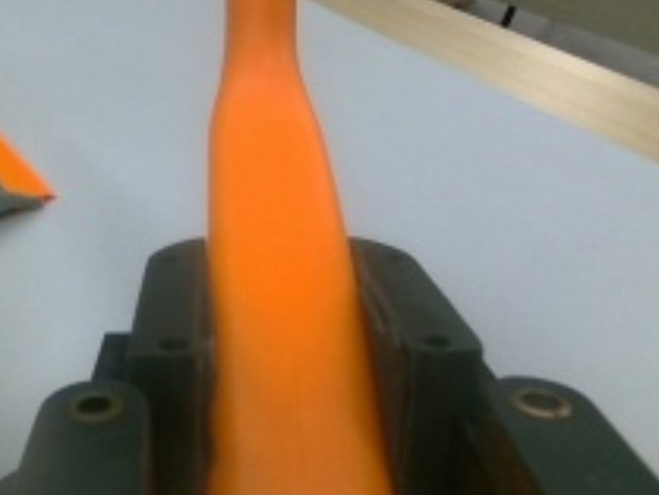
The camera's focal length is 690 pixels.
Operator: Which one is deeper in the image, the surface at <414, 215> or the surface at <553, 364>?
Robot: The surface at <414, 215>
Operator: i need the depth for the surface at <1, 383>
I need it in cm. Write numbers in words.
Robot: Eighteen centimetres
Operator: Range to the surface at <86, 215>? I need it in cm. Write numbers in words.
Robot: Twenty-three centimetres
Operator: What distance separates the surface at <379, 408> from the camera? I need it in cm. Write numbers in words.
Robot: Eight centimetres
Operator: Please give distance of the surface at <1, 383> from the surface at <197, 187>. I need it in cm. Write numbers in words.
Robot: Ten centimetres
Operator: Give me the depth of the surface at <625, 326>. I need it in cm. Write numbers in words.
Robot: Twenty-two centimetres
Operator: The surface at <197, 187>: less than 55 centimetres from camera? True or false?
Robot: True
